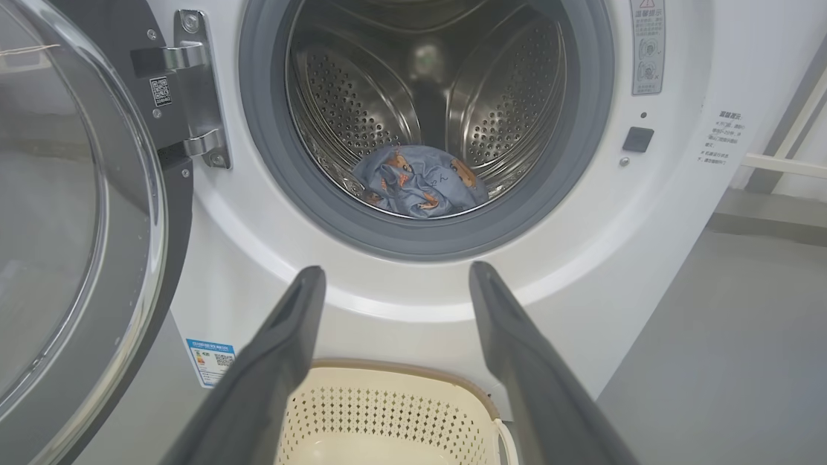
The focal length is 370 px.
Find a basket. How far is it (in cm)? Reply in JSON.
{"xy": [389, 424], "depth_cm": 49.7}
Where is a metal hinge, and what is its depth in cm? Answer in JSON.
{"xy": [184, 58], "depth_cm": 28.7}
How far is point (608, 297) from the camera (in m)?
0.392
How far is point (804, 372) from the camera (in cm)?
67.2
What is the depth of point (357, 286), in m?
0.428
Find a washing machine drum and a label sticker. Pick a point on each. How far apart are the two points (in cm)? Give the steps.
Washing machine drum: pixel (445, 50), depth ≈ 60.2 cm
Label sticker: pixel (647, 0), depth ≈ 26.8 cm
Gap in the image plane ≈ 15.6 cm
Depth gap = 60.2 - 26.8 = 33.4 cm
Total distance = sqrt(gap in the image plane^2 + depth gap^2) = sqrt(15.6^2 + 33.4^2) = 36.9 cm
